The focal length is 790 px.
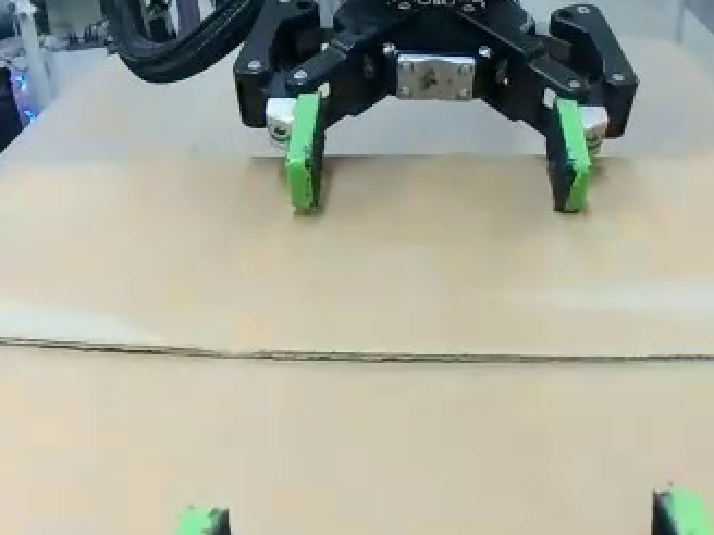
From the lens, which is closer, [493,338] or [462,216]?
[493,338]

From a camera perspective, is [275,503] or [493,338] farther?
[493,338]

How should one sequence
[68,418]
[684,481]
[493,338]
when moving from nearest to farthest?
[684,481]
[68,418]
[493,338]

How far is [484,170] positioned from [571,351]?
0.103m

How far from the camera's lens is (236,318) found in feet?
0.700

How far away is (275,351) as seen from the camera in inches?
7.75

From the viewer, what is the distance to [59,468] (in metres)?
0.168

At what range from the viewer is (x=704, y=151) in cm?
53.0

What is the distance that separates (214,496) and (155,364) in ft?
0.169

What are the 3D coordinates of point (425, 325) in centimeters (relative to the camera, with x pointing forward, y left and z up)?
(21.8, -1.9, -1.6)

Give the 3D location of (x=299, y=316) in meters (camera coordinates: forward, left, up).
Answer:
(0.212, 0.016, -0.013)

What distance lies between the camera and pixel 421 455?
0.164 meters

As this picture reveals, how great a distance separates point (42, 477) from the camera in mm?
165

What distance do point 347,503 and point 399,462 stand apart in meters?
0.015

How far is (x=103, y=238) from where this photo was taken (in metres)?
0.249

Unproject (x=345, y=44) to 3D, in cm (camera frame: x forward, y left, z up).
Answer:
(28.9, 0.5, 8.4)

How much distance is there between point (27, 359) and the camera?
204 millimetres

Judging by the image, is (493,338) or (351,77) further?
(351,77)

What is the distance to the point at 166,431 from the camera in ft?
0.578

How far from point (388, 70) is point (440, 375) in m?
0.162

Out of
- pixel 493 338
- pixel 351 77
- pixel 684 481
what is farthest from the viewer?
pixel 351 77

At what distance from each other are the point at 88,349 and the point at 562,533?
134 millimetres

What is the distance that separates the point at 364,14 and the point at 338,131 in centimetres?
27.5
